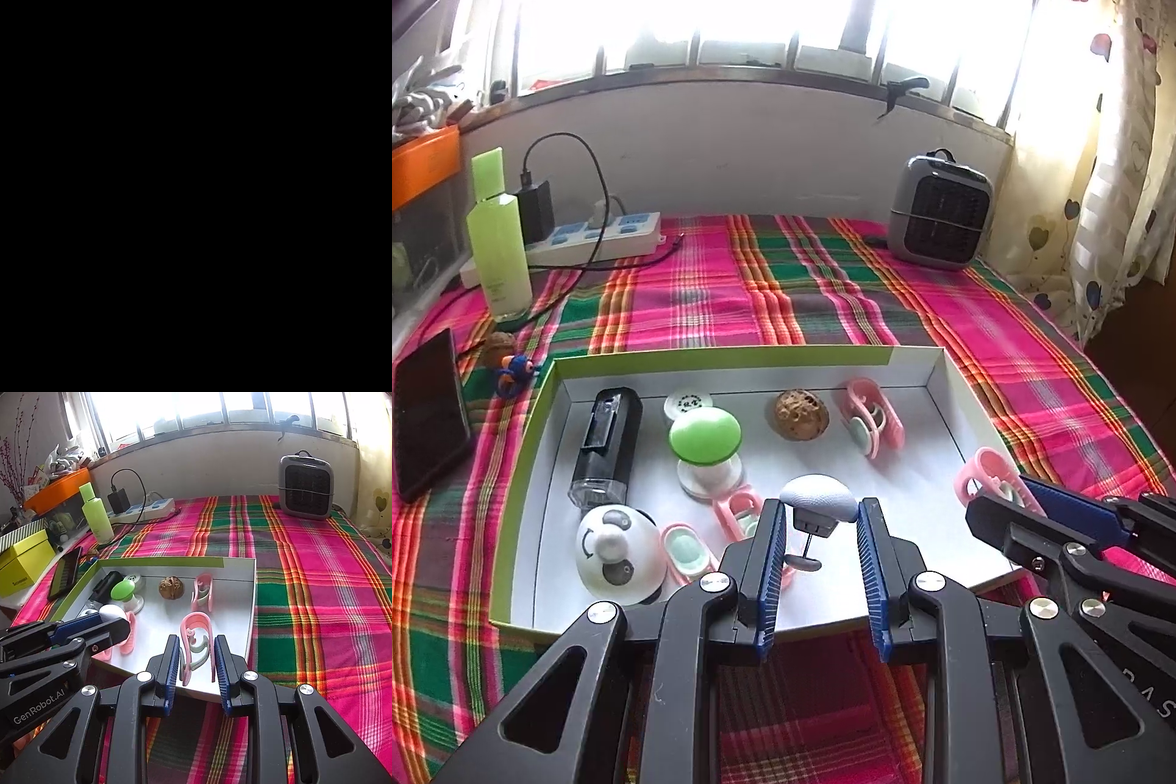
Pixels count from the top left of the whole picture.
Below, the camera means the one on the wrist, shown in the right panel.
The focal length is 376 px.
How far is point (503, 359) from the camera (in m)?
0.186
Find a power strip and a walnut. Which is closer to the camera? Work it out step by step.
Power strip: pixel (629, 240), depth: about 32.2 cm
Walnut: pixel (800, 415), depth: about 19.0 cm
Depths: 19.0 < 32.2
Closer to the camera: walnut
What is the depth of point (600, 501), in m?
0.147
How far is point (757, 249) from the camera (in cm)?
37.8
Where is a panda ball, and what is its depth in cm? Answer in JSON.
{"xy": [616, 552], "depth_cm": 12.6}
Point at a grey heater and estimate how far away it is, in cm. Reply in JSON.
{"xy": [942, 211], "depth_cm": 36.3}
